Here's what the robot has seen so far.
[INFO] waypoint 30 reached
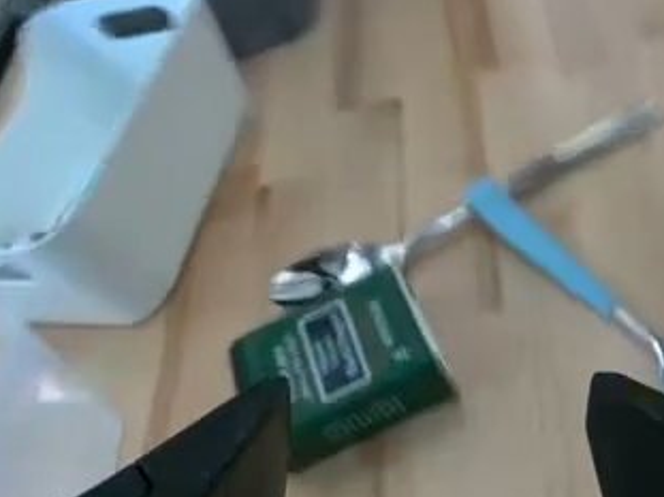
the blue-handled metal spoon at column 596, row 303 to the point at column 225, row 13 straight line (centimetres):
31
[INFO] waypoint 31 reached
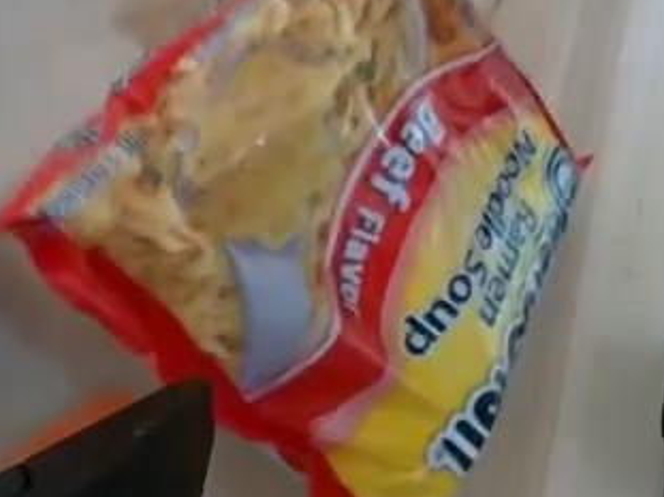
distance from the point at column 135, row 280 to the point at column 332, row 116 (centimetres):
5
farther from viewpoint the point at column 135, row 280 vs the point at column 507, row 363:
point at column 507, row 363
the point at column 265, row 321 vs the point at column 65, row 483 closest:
point at column 65, row 483
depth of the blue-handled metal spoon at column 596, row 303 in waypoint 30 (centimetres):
27
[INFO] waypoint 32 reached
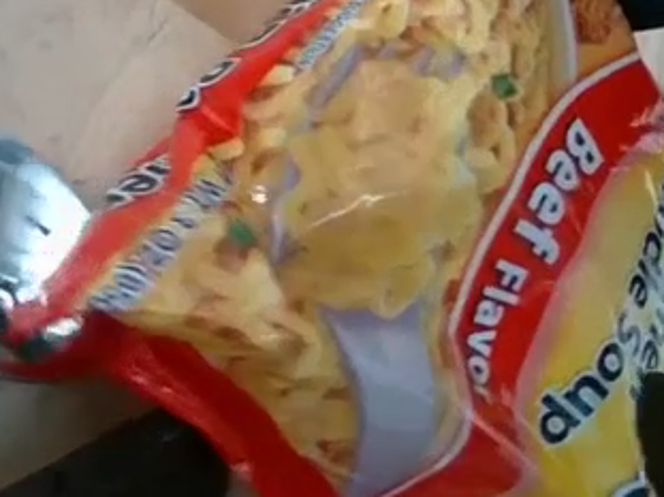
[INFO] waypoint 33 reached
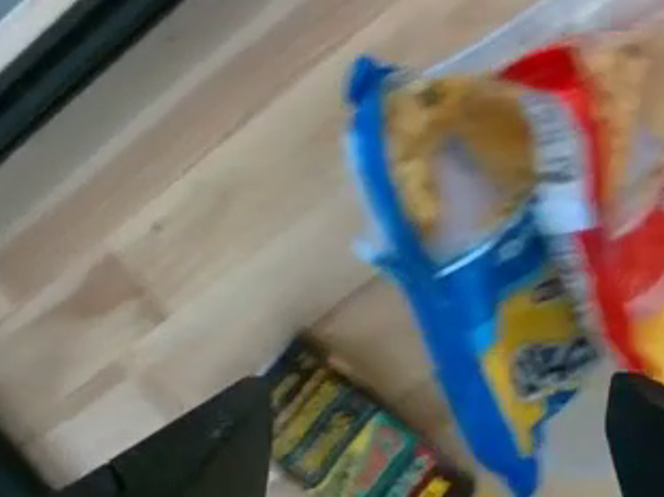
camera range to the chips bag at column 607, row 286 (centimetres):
17
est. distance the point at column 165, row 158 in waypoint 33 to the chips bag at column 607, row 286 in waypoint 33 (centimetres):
19
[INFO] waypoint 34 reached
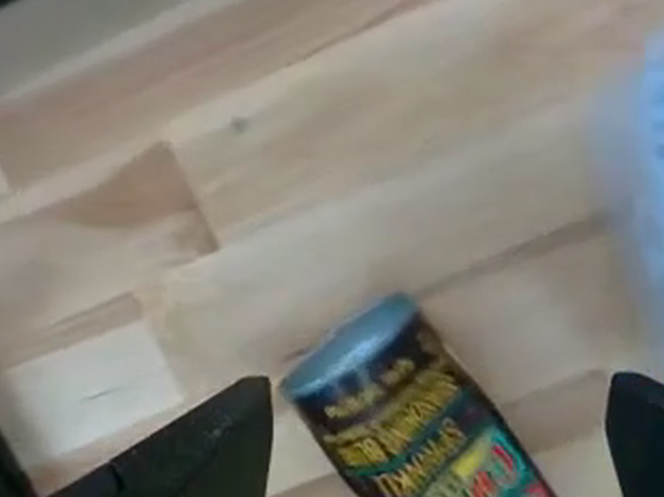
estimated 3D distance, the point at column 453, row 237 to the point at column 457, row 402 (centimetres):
6
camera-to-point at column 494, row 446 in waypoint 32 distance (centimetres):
9
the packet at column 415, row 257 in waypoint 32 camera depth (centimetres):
9
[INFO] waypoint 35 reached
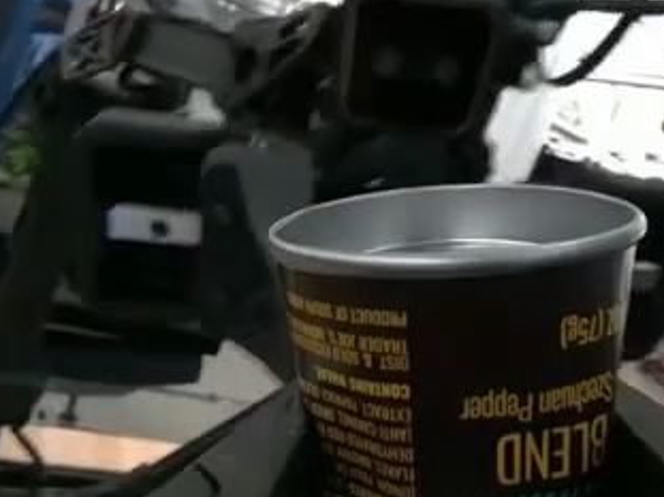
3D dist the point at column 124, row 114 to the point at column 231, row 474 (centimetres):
15
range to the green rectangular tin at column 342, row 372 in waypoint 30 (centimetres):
27
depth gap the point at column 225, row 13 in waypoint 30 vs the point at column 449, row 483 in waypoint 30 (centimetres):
20
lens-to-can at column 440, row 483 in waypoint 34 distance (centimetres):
19
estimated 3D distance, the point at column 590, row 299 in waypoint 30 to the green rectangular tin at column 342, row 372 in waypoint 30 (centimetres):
10
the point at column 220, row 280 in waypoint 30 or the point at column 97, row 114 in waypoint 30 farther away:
point at column 97, row 114 in waypoint 30
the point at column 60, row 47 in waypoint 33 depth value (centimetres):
28
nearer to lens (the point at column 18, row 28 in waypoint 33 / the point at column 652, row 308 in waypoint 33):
point at column 652, row 308 in waypoint 33
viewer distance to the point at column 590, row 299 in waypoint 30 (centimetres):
27
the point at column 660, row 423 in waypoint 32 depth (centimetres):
10
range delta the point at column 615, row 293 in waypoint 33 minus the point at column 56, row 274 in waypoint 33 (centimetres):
-14
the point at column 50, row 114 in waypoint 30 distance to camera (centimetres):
47
